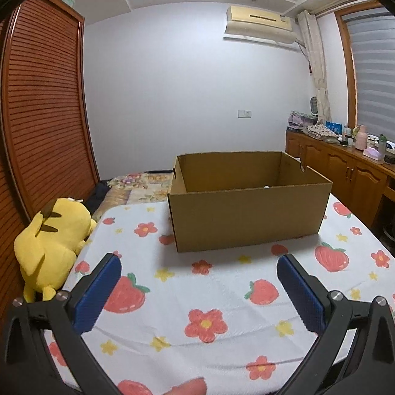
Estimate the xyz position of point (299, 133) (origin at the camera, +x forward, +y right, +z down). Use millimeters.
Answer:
(1902, 1214, -772)

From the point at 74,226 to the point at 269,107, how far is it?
2306 millimetres

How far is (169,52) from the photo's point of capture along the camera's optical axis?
1.612 metres

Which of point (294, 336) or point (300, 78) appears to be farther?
point (300, 78)

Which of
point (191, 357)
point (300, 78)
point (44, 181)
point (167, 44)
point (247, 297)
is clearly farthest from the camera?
point (300, 78)

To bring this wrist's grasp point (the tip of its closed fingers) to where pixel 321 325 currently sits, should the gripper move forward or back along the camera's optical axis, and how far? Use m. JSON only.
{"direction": "back", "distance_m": 0.079}

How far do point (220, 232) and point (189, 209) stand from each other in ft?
0.237

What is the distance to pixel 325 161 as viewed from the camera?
148.8cm

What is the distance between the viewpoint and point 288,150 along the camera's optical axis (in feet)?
7.193

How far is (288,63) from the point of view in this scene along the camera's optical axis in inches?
67.55

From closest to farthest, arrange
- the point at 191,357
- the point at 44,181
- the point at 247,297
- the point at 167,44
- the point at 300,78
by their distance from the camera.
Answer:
the point at 191,357
the point at 247,297
the point at 44,181
the point at 167,44
the point at 300,78

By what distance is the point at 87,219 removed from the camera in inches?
24.52

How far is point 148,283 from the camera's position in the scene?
0.274 m

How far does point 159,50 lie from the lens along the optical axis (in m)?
1.584

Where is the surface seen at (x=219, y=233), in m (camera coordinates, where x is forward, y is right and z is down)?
(0.317, 0.037, 0.061)

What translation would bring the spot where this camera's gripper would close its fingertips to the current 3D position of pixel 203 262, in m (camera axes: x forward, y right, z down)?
(0.182, 0.008, 0.075)

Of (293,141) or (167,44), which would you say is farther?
(293,141)

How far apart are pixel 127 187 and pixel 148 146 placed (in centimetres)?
103.1

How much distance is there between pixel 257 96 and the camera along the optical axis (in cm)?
193.0

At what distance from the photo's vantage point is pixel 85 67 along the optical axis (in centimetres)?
152.9

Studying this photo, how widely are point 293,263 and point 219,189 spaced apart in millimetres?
442

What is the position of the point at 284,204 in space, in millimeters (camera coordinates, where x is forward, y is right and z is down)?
(297, 149, 11)

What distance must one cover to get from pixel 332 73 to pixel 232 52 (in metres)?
1.214

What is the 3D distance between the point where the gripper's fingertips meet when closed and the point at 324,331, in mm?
99

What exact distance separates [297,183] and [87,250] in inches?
20.21

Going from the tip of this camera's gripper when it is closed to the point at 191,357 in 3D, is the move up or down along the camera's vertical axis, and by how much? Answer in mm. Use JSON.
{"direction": "down", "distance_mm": 153}

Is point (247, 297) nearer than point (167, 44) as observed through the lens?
Yes
